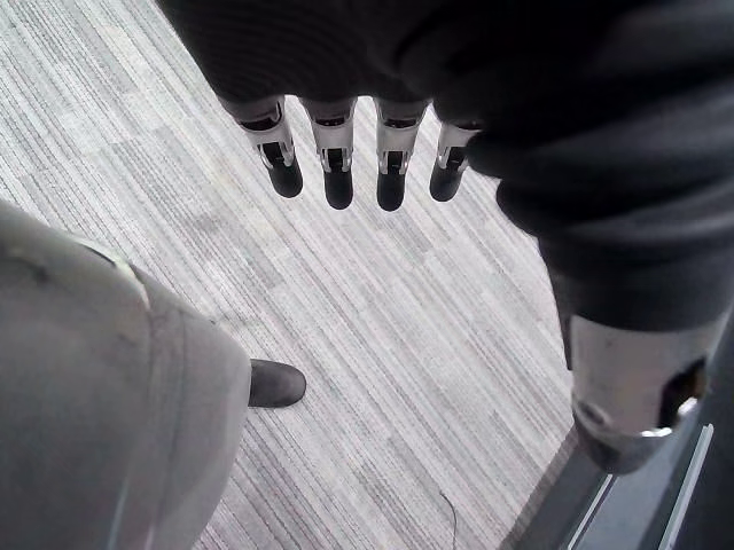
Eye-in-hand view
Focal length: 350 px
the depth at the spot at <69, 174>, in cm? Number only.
53.7

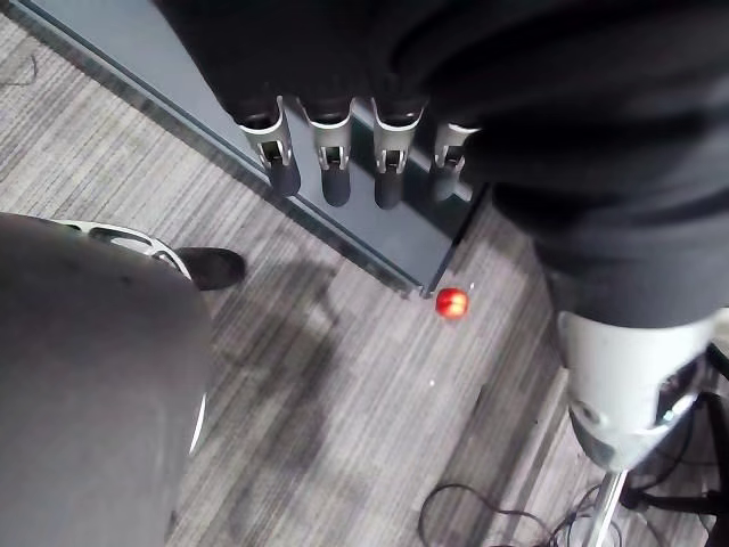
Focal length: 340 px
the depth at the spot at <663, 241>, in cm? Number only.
6.2

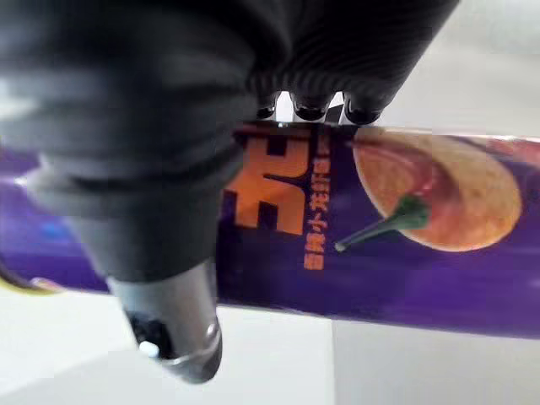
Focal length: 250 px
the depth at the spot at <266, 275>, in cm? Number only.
8.5

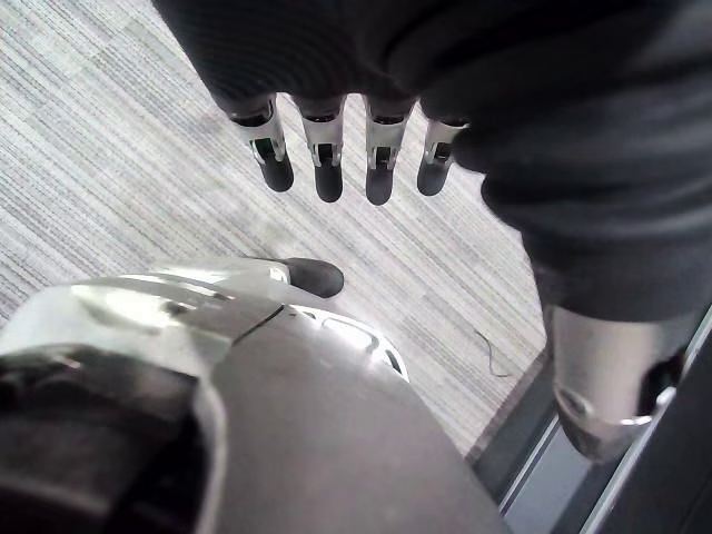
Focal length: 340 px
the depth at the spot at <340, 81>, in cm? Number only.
8.9

